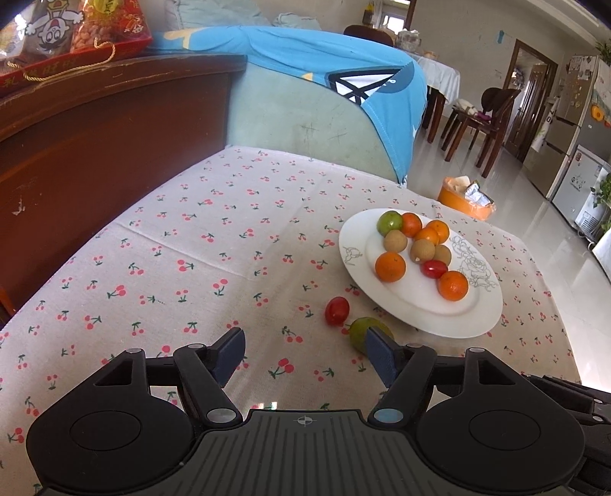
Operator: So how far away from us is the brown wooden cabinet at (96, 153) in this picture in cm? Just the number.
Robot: 21.9
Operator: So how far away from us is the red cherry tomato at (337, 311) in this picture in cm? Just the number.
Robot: 22.6
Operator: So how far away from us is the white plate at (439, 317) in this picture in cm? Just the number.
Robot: 24.0
